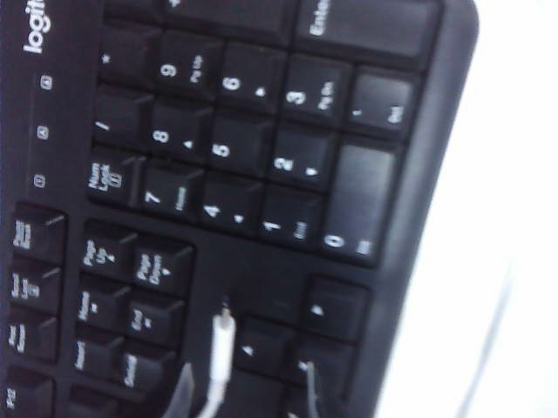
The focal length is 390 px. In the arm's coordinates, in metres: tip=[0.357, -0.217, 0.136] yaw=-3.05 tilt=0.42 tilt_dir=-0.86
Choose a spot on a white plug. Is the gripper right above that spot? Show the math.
White plug: at (221, 344)
Where the gripper would land: (280, 316)
Offset right in the picture ≈ -0.016 m
Offset up in the picture ≈ -0.007 m
Picture right, in the arm's axes = (cos(yaw), sin(yaw)) = (cos(-3.05), sin(-3.05)) = (-0.996, -0.091)
Picture up, in the arm's axes = (-sin(yaw), cos(yaw)) = (0.091, -0.996)
Move = offset right · picture right + offset up · picture up = -0.016 · (-0.996, -0.091) + (-0.007) · (0.091, -0.996) = (0.015, 0.008) m
Target = tip + move = (0.357, -0.217) + (0.015, 0.008) = (0.372, -0.209) m
Distance to move = √(0.015² + 0.008²) = 0.017 m
Lined up (within 0.02 m)? 0.017 < 0.02, so yes
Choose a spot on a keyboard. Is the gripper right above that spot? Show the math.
Keyboard: at (262, 130)
Where the gripper would land: (280, 316)
Offset right in the picture ≈ -0.006 m
Offset up in the picture ≈ 0.057 m
Picture right, in the arm's axes = (cos(yaw), sin(yaw)) = (cos(-3.05), sin(-3.05)) = (-0.996, -0.091)
Picture up, in the arm's axes = (-sin(yaw), cos(yaw)) = (0.091, -0.996)
Move = offset right · picture right + offset up · picture up = -0.006 · (-0.996, -0.091) + 0.057 · (0.091, -0.996) = (0.011, -0.056) m
Target = tip + move = (0.357, -0.217) + (0.011, -0.056) = (0.368, -0.273) m
Distance to move = √(0.011² + (-0.056)²) = 0.057 m
Lined up (within 0.02 m)? 0.057 ≥ 0.02, so no
